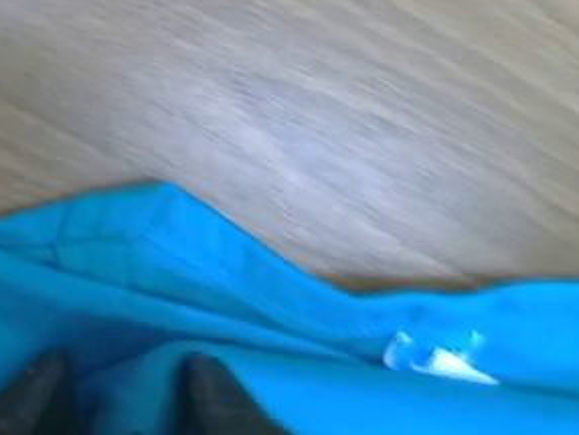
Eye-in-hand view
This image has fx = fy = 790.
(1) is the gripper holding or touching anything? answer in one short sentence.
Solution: the dark fingers are right over the cloth, but i can't tell if they're gripping it.
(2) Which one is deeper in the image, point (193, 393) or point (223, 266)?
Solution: point (223, 266)
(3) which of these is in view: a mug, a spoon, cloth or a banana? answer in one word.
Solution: cloth
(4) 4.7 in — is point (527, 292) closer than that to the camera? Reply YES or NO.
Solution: NO
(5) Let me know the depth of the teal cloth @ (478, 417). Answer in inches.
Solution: 7.3
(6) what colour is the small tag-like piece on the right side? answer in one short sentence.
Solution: it's mostly white.
